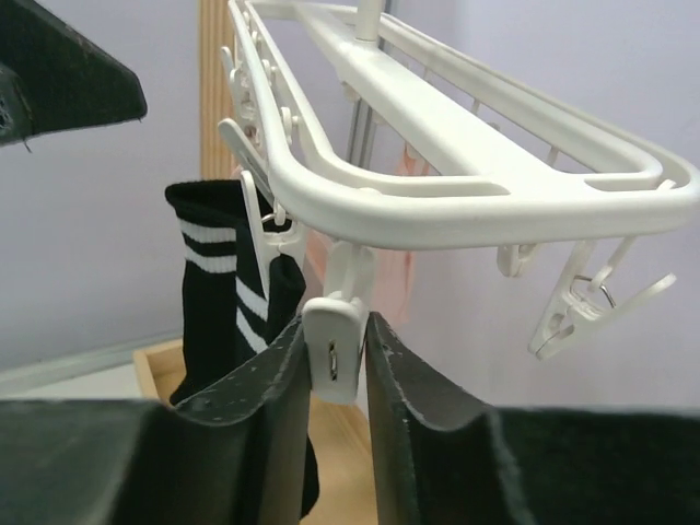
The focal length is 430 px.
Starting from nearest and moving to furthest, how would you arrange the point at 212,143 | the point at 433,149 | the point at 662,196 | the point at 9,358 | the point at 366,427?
1. the point at 662,196
2. the point at 433,149
3. the point at 212,143
4. the point at 366,427
5. the point at 9,358

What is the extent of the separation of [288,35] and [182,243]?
34.6 centimetres

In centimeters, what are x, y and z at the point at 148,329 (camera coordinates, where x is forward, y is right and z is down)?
(71.9, -34.0, 10.7)

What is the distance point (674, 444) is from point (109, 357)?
0.719 metres

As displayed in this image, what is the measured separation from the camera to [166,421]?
3.8 cm

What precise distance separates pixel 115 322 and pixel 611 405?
0.694 meters

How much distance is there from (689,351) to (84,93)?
466 mm

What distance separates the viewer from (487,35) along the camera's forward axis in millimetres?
500

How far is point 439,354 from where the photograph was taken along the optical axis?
0.652 m

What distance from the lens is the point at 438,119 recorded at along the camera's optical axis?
156 mm

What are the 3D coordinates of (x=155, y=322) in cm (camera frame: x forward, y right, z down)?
(72.0, -32.7, 9.4)

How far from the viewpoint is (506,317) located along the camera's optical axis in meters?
0.537

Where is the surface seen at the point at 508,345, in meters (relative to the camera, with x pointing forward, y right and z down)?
(0.541, 0.200, 0.100)

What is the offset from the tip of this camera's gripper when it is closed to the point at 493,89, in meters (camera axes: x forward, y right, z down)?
(0.061, 0.075, -0.107)

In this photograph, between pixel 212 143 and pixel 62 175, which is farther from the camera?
pixel 62 175

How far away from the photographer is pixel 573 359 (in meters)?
0.467

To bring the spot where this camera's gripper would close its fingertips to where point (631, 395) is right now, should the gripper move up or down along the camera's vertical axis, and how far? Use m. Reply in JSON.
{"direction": "down", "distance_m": 0.108}

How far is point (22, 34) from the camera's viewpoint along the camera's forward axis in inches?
4.80

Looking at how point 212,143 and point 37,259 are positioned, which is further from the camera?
point 37,259

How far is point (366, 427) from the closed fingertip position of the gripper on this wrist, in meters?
0.419

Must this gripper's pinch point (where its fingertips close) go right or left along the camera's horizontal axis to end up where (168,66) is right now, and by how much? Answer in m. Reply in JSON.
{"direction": "left", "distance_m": 0.227}

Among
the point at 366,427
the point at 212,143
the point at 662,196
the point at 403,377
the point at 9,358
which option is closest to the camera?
the point at 403,377

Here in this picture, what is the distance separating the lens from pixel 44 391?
0.558 m

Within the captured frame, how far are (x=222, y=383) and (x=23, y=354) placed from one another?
71.6 centimetres

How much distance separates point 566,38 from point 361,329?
0.445 m

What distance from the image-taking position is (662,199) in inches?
4.51

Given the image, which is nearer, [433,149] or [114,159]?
[433,149]
